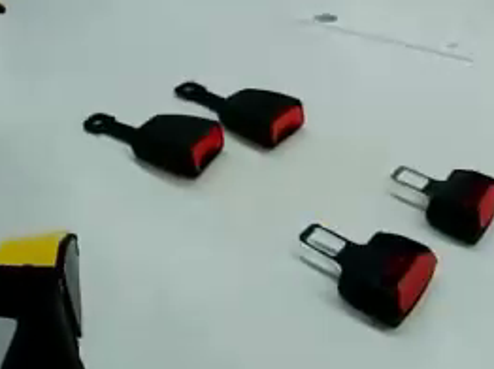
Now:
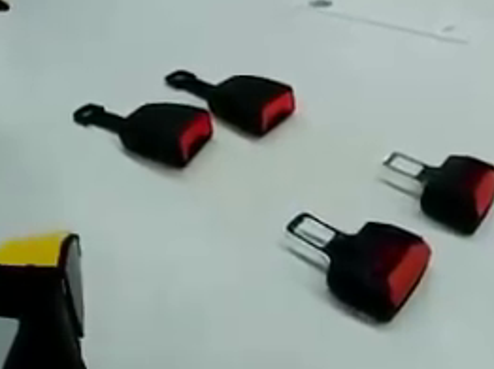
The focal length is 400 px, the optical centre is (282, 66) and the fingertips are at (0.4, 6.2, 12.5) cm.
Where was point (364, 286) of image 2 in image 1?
[374, 293]
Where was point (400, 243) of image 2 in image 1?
[408, 253]
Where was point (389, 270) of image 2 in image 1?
[397, 278]
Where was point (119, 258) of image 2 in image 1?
[127, 265]
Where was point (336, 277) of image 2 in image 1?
[347, 285]
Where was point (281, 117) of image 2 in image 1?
[291, 130]
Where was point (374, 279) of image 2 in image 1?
[383, 287]
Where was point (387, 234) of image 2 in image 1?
[395, 244]
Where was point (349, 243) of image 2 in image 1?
[360, 252]
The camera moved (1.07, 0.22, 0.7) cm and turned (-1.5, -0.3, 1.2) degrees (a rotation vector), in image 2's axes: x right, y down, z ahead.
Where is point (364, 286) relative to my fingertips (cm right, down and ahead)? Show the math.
Same point in image 1: (374, 293)
Lens distortion: too large to triangulate
Depth ≈ 18.7 cm
Right of the camera ≈ 4.4 cm
Down from the camera ≈ 11.8 cm
Offset = (right, down, depth) - fingertips = (4.4, 11.8, 18.7) - (0.4, 6.2, 12.5) = (4.0, 5.6, 6.2) cm
Would the fingertips close on that exact spot? no
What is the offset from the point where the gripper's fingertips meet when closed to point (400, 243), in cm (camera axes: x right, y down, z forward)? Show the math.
Same point in image 1: (408, 253)
Lens distortion: too large to triangulate
Depth ≈ 20.4 cm
Right of the camera ≈ 6.7 cm
Down from the camera ≈ 10.1 cm
Offset = (right, down, depth) - fingertips = (6.7, 10.1, 20.4) - (0.4, 6.2, 12.5) = (6.3, 3.9, 7.9) cm
Would the fingertips close on that exact spot? no
